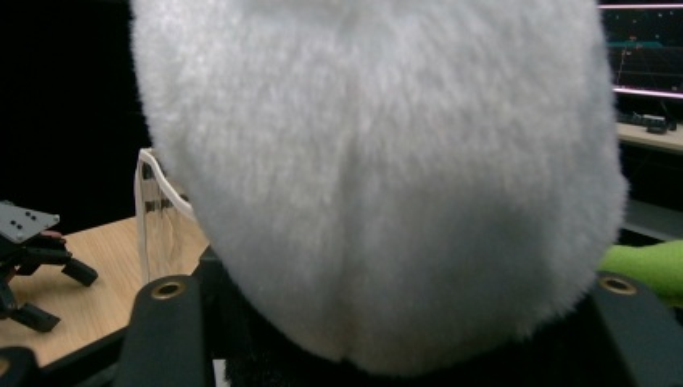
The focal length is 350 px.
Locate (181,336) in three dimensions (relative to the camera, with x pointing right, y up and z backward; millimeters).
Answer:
(-28, -25, -61)

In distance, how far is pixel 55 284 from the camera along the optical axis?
0.470 metres

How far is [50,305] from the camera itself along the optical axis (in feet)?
1.430

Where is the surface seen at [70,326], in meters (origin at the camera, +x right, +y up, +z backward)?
(-0.319, -0.157, -0.409)

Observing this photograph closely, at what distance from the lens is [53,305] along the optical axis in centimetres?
43.6

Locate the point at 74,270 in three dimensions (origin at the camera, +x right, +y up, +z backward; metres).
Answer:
(-0.353, -0.102, -0.461)

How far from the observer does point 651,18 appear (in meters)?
1.708

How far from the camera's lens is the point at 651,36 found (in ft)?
5.669

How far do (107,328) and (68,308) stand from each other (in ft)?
0.224

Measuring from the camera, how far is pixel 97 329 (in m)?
0.407

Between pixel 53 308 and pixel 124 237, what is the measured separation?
0.167m

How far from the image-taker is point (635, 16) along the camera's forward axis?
5.677 ft

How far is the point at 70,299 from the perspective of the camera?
1.468 ft

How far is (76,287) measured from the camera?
0.468 metres
